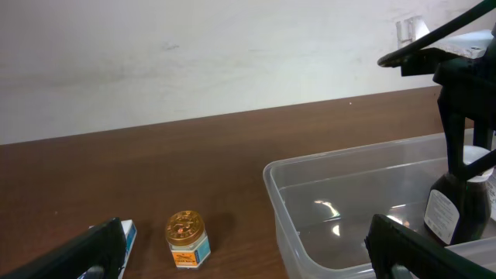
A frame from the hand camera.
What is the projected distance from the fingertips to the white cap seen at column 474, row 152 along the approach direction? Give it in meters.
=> 0.12 meters
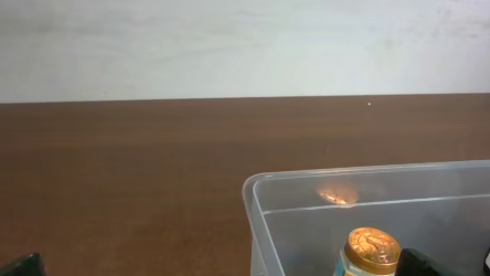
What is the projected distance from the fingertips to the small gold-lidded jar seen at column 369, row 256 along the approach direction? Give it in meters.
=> 0.12 meters
